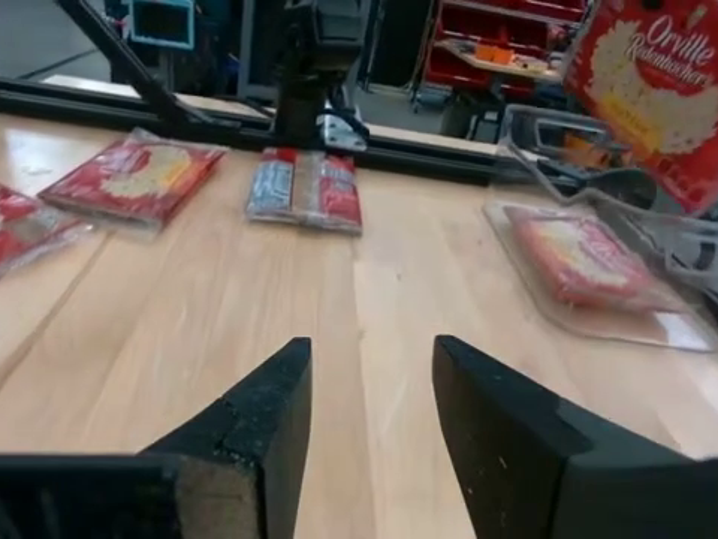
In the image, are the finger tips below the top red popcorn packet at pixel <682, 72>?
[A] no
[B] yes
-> B
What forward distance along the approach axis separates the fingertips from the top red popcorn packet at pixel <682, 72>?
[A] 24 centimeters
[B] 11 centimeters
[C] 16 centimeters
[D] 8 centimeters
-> A
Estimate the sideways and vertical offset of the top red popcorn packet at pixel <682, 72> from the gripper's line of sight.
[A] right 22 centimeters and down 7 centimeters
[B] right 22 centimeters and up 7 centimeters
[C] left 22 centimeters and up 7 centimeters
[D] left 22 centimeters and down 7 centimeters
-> B
